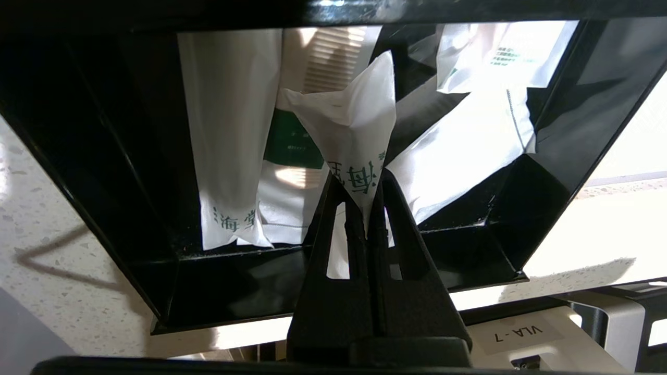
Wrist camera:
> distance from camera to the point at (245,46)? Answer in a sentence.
The camera is separated from the point at (245,46) by 11.6 centimeters.
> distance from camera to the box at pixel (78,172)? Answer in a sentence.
The camera is separated from the box at pixel (78,172) by 12.1 centimeters.
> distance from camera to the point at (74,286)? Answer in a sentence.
The camera is separated from the point at (74,286) by 21.2 centimeters.
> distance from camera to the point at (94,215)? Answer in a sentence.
The camera is separated from the point at (94,215) by 12.8 centimeters.
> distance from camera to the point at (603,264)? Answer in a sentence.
The camera is separated from the point at (603,264) by 30.7 centimeters.
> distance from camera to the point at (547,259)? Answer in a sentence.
The camera is separated from the point at (547,259) by 28.6 centimeters.
